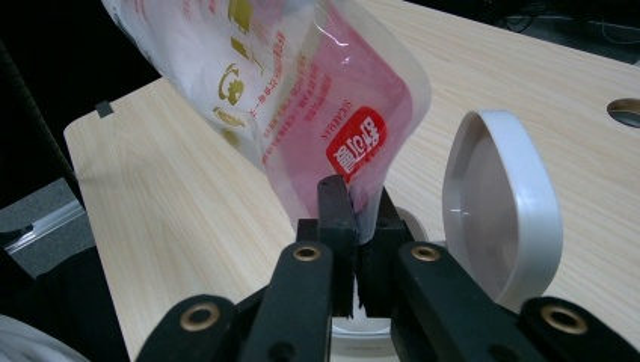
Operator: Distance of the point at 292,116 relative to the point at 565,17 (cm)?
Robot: Approximately 194.1 centimeters.
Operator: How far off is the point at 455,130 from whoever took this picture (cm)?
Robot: Roughly 36.4 centimeters from the viewpoint.
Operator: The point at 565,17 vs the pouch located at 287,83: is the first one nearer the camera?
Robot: No.
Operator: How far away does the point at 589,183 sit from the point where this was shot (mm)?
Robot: About 294 millimeters.
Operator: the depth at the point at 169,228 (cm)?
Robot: 34.3 centimeters.
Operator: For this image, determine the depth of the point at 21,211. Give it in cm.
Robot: 125.6 centimeters.
